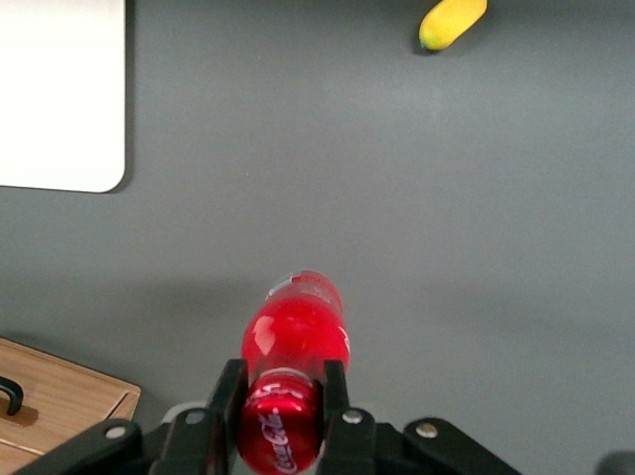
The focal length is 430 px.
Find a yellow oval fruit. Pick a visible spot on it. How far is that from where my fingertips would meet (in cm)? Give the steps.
Where the fingertips would meet: at (279, 383), depth: about 15.5 cm
Yellow oval fruit: at (452, 15), depth: about 47.6 cm
Ahead = object depth - fingertip depth = 47.6 - 15.5 = 32.1 cm
Right of the fingertips: about 17.4 cm
Down from the fingertips: about -30.1 cm
Total distance = sqrt(ahead^2 + right^2 + down^2) = sqrt(32.1^2 + 17.4^2 + (-30.1)^2) = 47.3 cm
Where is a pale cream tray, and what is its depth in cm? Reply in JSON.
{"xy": [28, 81], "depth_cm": 52.3}
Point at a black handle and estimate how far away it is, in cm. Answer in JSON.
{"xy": [11, 413], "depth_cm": 45.8}
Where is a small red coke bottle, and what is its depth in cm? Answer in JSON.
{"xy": [293, 358], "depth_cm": 15.3}
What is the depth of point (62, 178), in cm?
54.4
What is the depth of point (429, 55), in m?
0.53
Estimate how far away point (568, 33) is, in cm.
52.9
